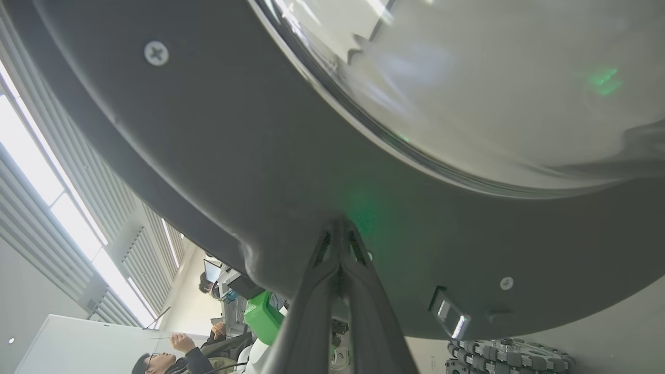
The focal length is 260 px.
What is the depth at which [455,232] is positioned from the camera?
0.389 ft

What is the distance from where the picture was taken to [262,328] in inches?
8.59

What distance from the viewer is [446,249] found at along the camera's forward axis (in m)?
0.119

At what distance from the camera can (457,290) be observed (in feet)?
0.410
